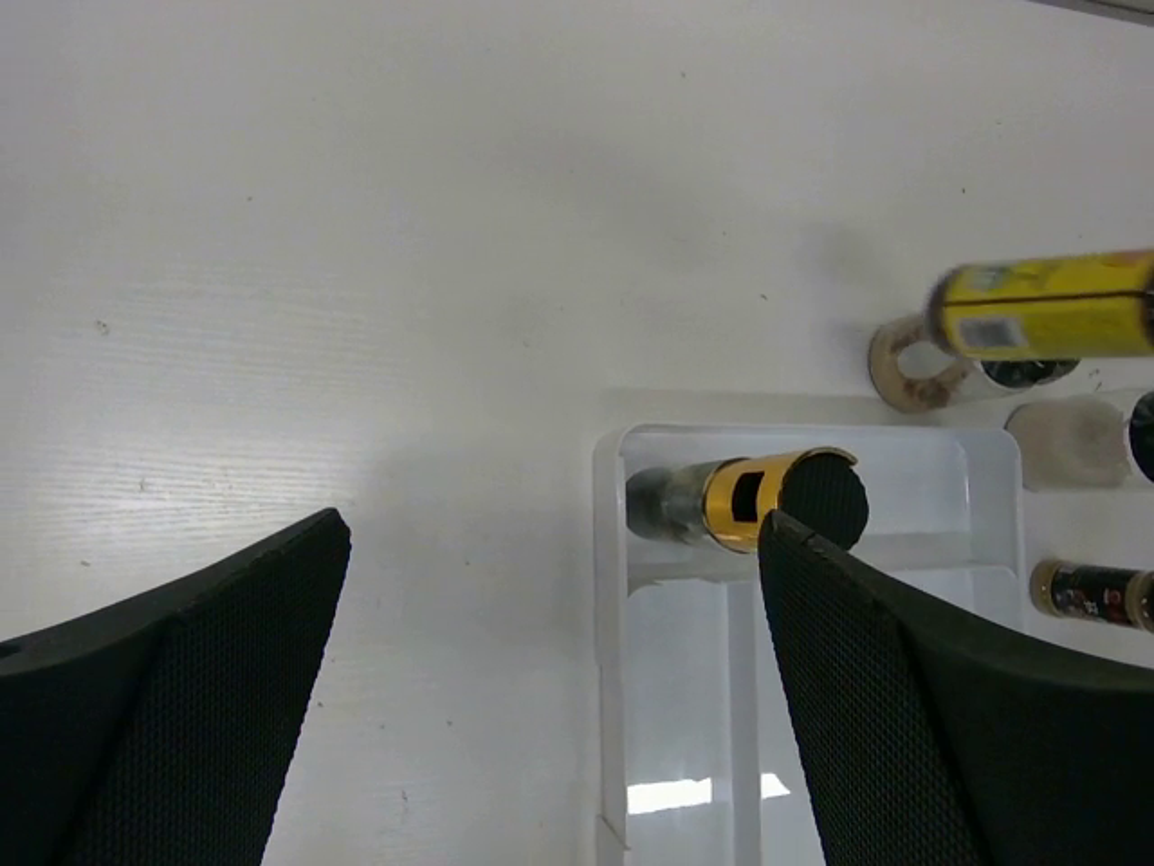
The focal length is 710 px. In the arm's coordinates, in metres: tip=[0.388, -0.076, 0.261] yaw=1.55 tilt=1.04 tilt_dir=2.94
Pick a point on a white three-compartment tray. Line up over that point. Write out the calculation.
White three-compartment tray: at (704, 783)
Going straight down, the gripper lands at: (438, 527)
Gap right in the picture ~ 0.156 m
Gap up in the picture ~ -0.147 m
Picture right, in the arm's axes = (cos(yaw), sin(yaw)) = (cos(1.55), sin(1.55)) = (0.021, 1.000)
Picture up, in the arm's axes = (-sin(yaw), cos(yaw)) = (-1.000, 0.021)
Move = gap right * picture right + gap up * picture up = 0.156 * (0.021, 1.000) + (-0.147) * (-1.000, 0.021) = (0.150, 0.153) m
Target = tip + move = (0.388, -0.076) + (0.150, 0.153) = (0.538, 0.077) m
Length of the move = sqrt(0.150**2 + 0.153**2) = 0.214 m
Already lined up (within 0.02 m)? 0.214 >= 0.02, so no
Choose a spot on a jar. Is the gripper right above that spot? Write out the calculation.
Jar: at (1084, 442)
Going straight down, the gripper lands at: (438, 527)
Gap right in the picture ~ 0.387 m
Gap up in the picture ~ 0.054 m
Picture right, in the arm's axes = (cos(yaw), sin(yaw)) = (cos(1.55), sin(1.55)) = (0.021, 1.000)
Picture up, in the arm's axes = (-sin(yaw), cos(yaw)) = (-1.000, 0.021)
Move = gap right * picture right + gap up * picture up = 0.387 * (0.021, 1.000) + 0.054 * (-1.000, 0.021) = (-0.046, 0.388) m
Target = tip + move = (0.388, -0.076) + (-0.046, 0.388) = (0.342, 0.312) m
Length of the move = sqrt((-0.046)**2 + 0.388**2) = 0.391 m
Lined up (within 0.02 m)? 0.391 >= 0.02, so no
